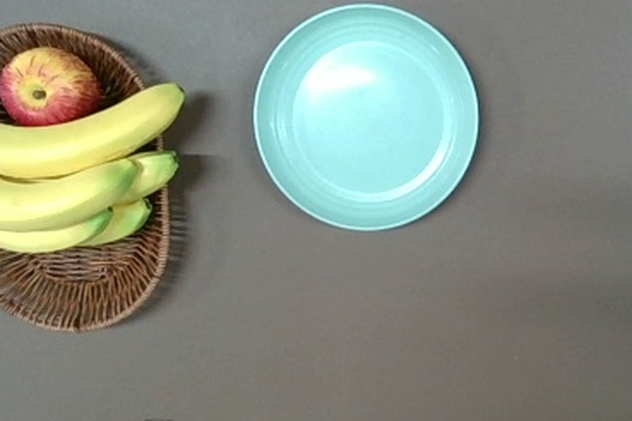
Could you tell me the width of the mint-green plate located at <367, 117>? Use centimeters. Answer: From the image, the width of the mint-green plate located at <367, 117> is estimated at 19.8 centimeters.
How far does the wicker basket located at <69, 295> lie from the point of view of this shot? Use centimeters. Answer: From where the picture was taken, the wicker basket located at <69, 295> is about 63.2 centimeters away.
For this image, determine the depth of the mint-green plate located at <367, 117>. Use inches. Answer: From the viewpoint of this photo, the mint-green plate located at <367, 117> is 23.7 inches away.
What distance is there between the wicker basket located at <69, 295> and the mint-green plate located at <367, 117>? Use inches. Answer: The 3D distance between the wicker basket located at <69, 295> and the mint-green plate located at <367, 117> comes to 13.1 inches.
